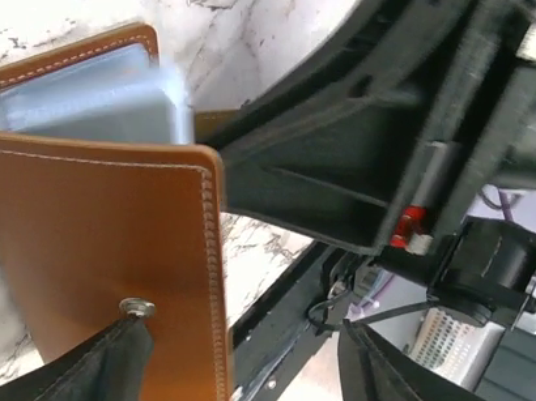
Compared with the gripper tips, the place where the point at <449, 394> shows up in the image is lower.
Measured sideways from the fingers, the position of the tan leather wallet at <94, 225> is 1.4 inches to the left.
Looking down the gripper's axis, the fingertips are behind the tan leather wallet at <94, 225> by 0.4 inches.
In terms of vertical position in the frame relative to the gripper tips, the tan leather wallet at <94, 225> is further up.
